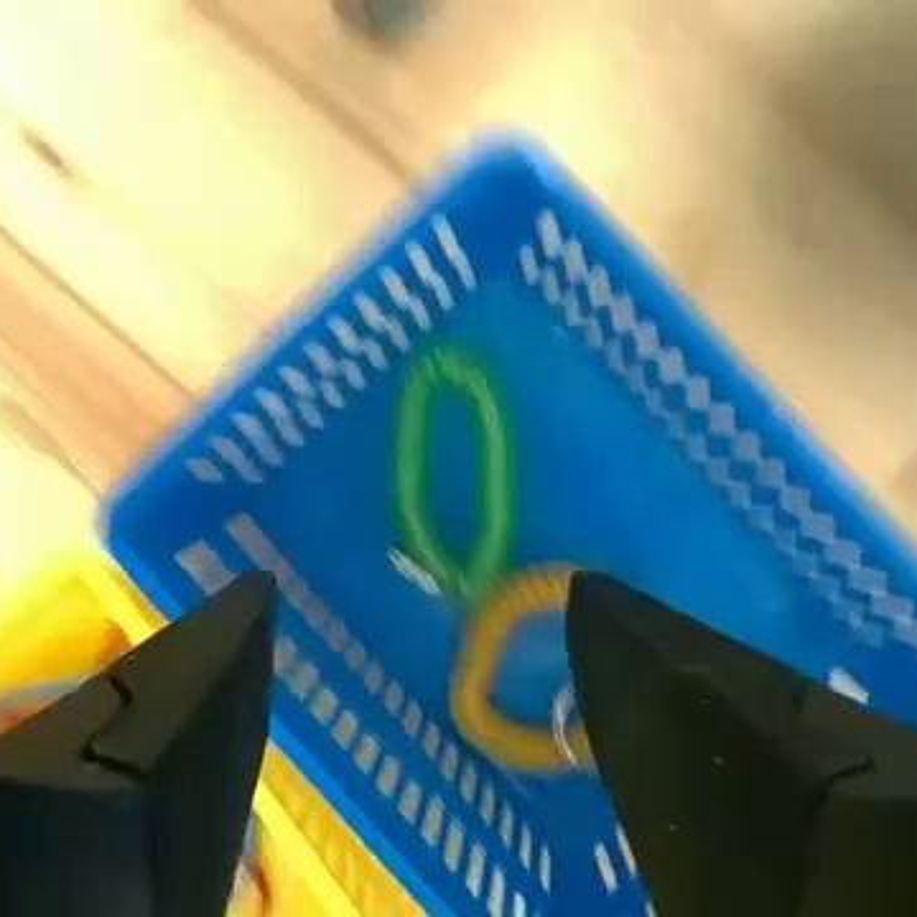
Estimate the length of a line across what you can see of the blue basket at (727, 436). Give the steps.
Actual span ≈ 11.3 cm
Opposite edges: (367, 841), (806, 434)
Span in the image = √((806 - 367)² + (841 - 434)²) = 599 px
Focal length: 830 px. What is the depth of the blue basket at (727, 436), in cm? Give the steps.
Distance from the camera = focal length × actual span / span in the image = 830 × 11.3 / 599 = 15.7 cm
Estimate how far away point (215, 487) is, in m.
0.19
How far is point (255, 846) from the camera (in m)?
0.23
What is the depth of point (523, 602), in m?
0.21
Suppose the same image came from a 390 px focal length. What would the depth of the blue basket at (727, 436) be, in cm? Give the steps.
Distance from the camera = focal length × actual span / span in the image = 390 × 11.3 / 599 = 7.4 cm
